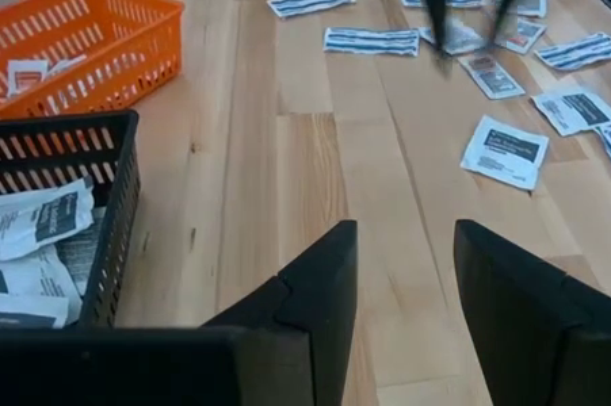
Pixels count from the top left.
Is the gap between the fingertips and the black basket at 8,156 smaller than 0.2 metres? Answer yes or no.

No.

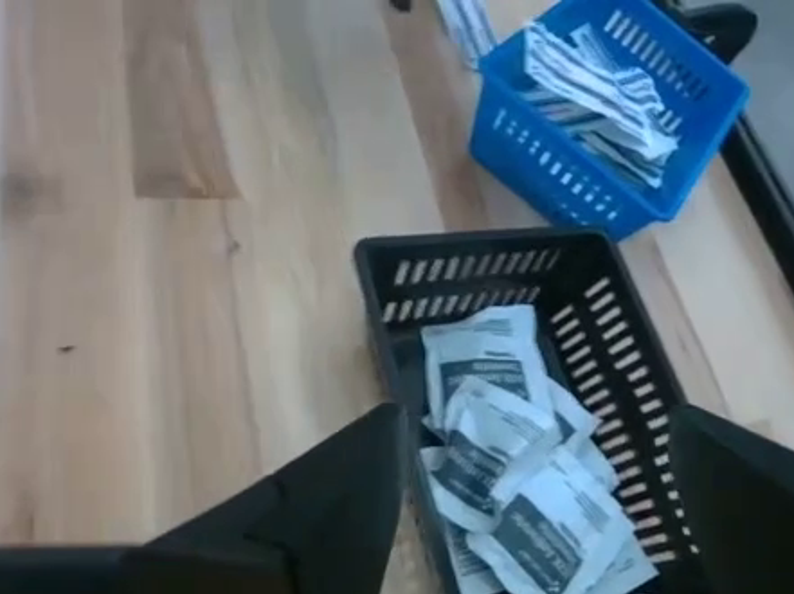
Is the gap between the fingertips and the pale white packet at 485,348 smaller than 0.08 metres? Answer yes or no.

No.

